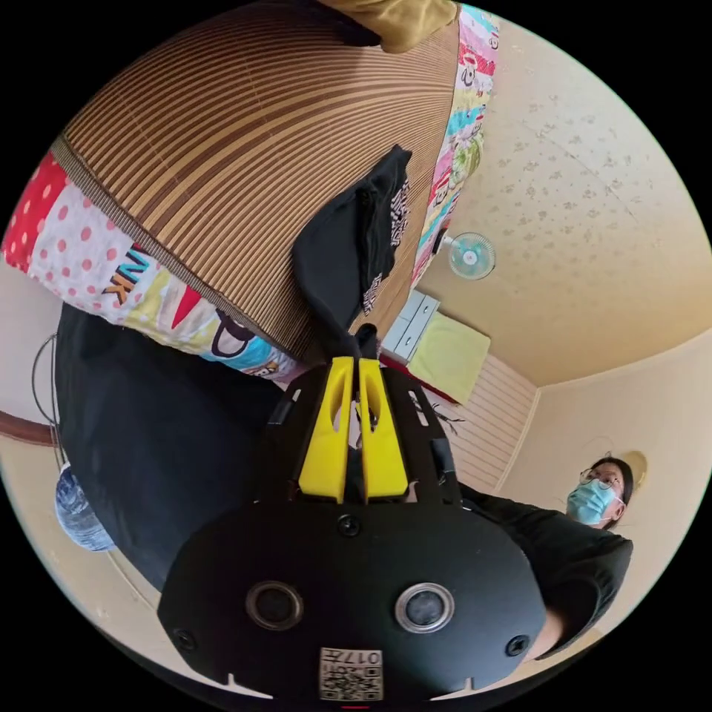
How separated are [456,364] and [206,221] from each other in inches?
110.57

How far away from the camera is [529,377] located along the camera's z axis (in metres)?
2.86

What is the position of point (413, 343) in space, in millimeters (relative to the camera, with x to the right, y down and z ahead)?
(667, -264, 2474)

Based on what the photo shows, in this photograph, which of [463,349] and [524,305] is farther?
[463,349]

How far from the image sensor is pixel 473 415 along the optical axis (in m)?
2.81

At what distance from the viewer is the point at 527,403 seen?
280.0cm

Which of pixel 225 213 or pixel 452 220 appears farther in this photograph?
pixel 452 220

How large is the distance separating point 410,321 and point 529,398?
2.53 meters

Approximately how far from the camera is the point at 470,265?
140.1 cm

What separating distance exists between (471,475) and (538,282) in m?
2.71

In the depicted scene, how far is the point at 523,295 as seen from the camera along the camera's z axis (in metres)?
1.66

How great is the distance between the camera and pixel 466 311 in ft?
8.24

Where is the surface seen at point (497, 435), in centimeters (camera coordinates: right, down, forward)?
(216.1, 110.4, 272.3)

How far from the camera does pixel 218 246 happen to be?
182 mm

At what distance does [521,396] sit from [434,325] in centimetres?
200.7

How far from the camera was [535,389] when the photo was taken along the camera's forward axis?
111.99 inches

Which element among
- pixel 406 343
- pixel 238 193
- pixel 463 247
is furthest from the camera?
pixel 406 343

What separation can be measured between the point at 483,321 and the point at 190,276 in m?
3.00

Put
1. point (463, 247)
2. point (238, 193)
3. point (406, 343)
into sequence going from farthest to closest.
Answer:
point (406, 343), point (463, 247), point (238, 193)

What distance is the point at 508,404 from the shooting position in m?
2.82

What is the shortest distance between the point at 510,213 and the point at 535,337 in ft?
5.42

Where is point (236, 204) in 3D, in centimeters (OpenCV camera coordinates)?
(-13.7, -17.9, 16.7)

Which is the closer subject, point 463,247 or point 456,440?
point 463,247
